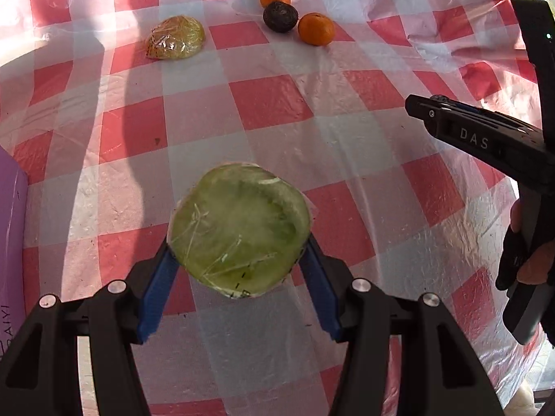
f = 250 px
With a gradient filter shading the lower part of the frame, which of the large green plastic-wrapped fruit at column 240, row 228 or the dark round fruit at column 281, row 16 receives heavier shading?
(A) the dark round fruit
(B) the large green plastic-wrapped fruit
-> (B)
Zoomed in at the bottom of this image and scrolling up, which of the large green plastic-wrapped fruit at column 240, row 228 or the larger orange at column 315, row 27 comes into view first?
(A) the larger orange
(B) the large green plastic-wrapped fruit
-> (B)
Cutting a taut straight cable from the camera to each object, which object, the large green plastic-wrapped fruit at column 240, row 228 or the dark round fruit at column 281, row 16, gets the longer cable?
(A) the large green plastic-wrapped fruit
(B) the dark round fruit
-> (B)
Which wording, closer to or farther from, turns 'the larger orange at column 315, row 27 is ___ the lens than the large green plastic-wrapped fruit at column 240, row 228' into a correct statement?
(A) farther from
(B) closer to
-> (A)
